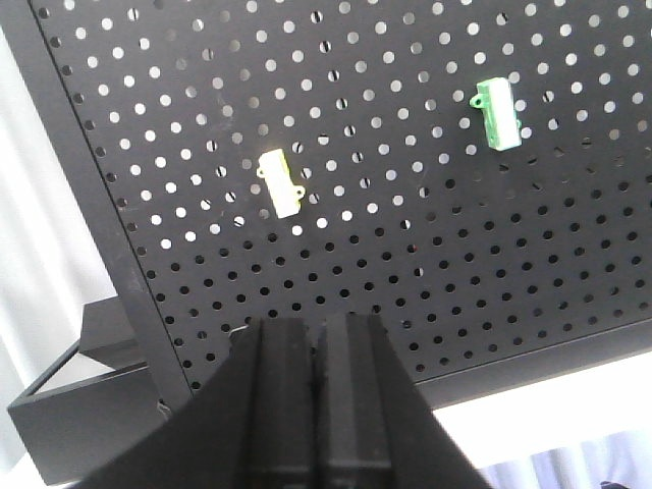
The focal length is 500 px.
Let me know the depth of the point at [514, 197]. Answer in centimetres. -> 29.1 centimetres.
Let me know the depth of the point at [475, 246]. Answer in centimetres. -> 29.8 centimetres.
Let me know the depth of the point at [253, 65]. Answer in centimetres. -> 27.5 centimetres.
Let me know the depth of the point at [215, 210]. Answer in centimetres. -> 29.3 centimetres.
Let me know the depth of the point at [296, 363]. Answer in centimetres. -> 9.3 centimetres.
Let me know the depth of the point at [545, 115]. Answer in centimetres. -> 28.0 centimetres.
